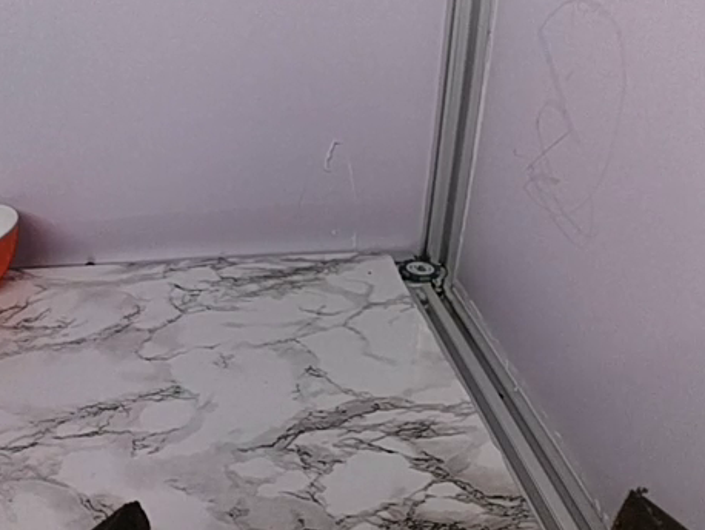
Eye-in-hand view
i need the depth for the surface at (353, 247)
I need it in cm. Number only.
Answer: 52.6
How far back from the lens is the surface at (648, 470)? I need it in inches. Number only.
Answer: 9.7
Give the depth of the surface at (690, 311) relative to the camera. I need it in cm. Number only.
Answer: 22.3
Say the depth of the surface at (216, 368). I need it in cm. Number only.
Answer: 33.3
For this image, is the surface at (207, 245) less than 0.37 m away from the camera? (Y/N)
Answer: N
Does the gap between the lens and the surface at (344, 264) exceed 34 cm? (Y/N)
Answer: Y
